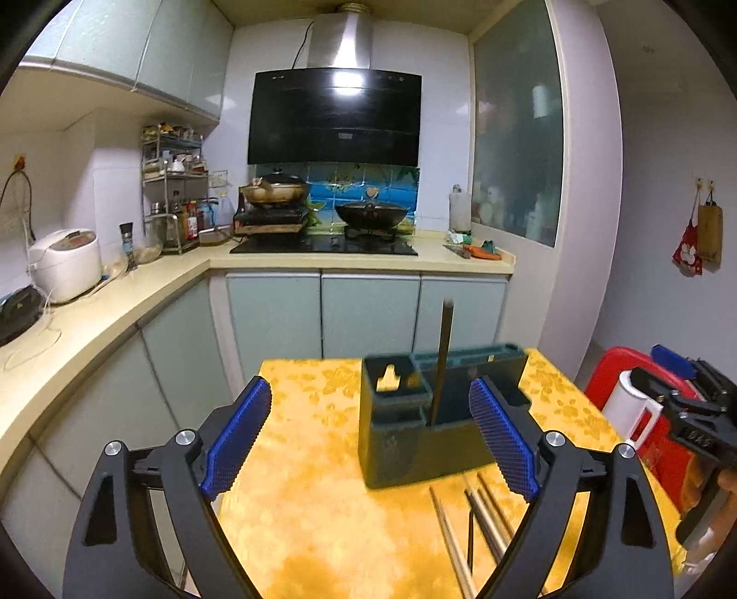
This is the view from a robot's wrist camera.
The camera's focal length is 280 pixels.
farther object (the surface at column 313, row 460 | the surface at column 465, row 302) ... The surface at column 465, row 302.
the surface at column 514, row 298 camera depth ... 40.2 in.
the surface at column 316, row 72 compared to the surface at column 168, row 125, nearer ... The surface at column 168, row 125.
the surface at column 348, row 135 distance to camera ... 46.4 in.
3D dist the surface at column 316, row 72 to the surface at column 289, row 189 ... 26.6 in.
